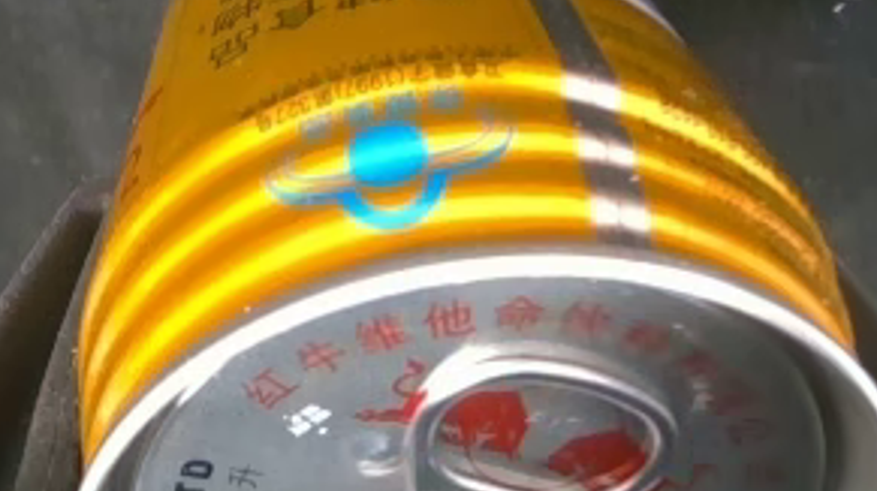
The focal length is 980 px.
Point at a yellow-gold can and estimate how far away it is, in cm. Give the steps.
Position in the image: (498, 489)
Opposite edges: (89, 290), (842, 300)
Apparent size = sqrt((842 - 89)^2 + (300 - 290)^2) = 753 px
Real size ≈ 5.7 cm
Depth = focal length * real size / apparent size = 980 * 5.7 / 753 = 7.4 cm
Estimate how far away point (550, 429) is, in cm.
7.4
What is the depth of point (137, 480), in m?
0.07
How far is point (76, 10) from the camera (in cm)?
12.6
